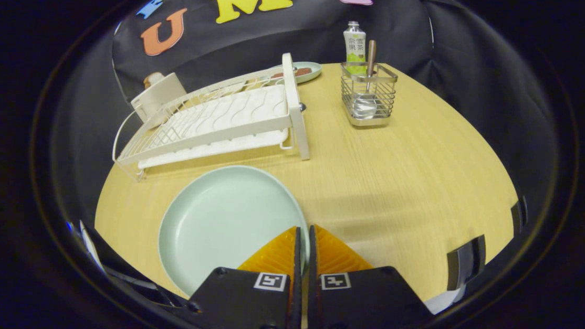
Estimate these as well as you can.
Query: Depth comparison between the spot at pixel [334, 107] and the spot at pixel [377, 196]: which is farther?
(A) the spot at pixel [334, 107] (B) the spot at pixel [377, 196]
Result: A
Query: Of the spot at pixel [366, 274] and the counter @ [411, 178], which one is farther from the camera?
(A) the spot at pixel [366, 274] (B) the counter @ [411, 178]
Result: B
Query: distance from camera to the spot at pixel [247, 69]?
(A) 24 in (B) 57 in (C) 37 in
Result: A
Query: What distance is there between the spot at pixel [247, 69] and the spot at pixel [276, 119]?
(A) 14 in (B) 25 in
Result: B
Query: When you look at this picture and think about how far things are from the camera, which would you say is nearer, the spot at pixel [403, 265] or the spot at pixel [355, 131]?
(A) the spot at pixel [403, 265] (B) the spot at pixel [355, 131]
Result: A
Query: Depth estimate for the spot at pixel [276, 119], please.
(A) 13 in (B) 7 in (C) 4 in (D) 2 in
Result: B
